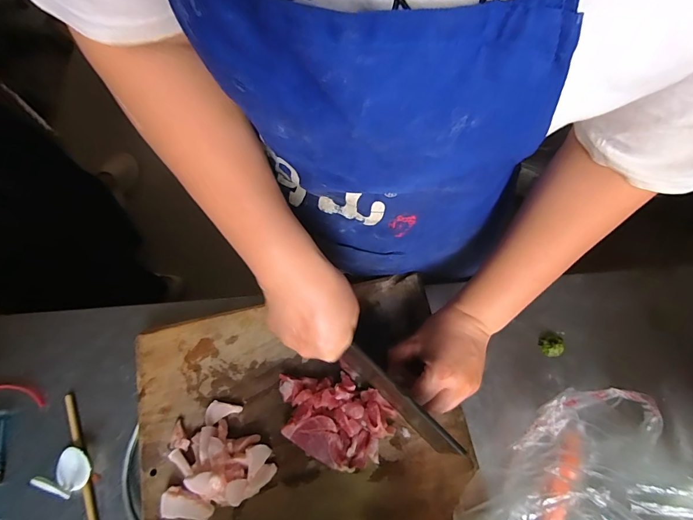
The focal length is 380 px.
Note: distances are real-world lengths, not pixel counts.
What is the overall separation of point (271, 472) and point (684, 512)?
0.36 meters

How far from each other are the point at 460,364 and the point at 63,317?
541 mm

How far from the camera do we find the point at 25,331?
0.54m

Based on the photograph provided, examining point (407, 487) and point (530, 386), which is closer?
point (407, 487)

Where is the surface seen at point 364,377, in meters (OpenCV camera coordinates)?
(0.021, 0.134, 0.428)

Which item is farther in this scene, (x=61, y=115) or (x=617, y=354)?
(x=61, y=115)

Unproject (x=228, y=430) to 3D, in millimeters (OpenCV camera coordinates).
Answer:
(-130, 188, 422)

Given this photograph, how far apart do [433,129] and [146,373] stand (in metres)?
0.43

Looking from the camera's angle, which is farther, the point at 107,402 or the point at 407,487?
the point at 107,402

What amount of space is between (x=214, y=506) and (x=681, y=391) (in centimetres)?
54.7

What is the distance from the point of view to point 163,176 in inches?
52.03

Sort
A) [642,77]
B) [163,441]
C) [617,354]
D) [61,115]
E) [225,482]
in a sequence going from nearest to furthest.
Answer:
[642,77]
[225,482]
[163,441]
[617,354]
[61,115]

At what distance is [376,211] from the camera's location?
36.1 cm

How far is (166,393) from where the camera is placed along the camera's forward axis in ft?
1.44

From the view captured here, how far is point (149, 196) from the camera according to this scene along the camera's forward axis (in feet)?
4.26

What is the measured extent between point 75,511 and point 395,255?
453 mm

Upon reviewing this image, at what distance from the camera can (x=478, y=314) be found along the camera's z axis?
0.39m

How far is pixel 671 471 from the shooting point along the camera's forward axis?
0.39 m

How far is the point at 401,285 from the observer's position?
18.73 inches

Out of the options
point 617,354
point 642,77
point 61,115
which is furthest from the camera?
point 61,115

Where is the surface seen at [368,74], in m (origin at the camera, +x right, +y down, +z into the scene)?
(0.010, -0.078, 0.162)

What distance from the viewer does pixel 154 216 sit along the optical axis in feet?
4.27

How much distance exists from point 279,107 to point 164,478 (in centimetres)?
40.6
